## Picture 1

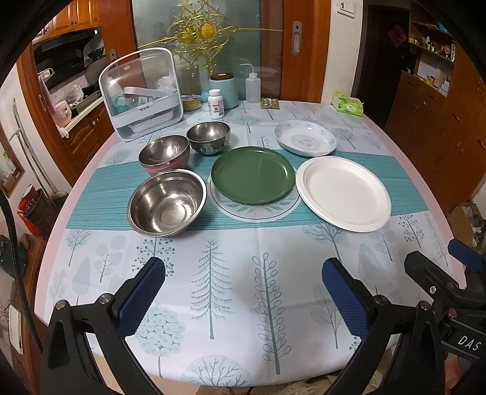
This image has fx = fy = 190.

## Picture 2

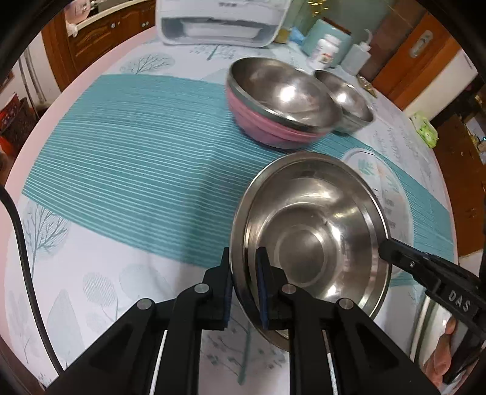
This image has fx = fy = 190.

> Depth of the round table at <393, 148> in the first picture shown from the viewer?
49.8 cm.
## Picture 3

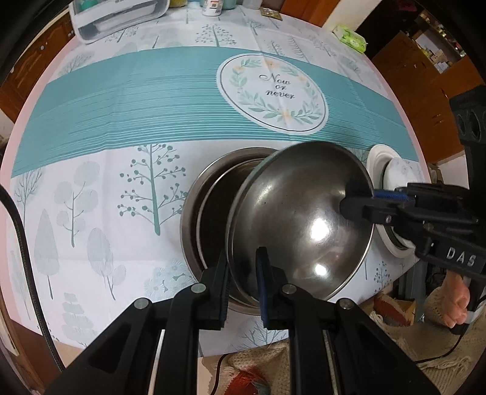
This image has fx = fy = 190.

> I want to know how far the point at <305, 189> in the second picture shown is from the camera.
15.3 cm.
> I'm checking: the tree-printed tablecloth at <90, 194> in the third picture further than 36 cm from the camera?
No.
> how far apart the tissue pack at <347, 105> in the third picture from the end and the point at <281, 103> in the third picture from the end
30.3 cm.
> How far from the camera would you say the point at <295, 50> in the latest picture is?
31.8 cm.
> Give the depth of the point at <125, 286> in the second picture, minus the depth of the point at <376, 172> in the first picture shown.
-29.3 cm.
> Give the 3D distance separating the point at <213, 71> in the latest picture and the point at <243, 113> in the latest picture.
10.4 cm.
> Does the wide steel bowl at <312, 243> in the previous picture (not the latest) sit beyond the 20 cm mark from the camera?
No.
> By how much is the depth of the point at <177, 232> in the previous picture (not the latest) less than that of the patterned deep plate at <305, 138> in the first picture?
35.1 cm.
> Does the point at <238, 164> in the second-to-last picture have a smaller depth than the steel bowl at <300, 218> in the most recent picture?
No.
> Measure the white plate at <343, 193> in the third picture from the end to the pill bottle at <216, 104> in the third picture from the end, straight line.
47.0 cm.
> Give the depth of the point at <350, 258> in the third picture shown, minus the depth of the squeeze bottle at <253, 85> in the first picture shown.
-49.6 cm.
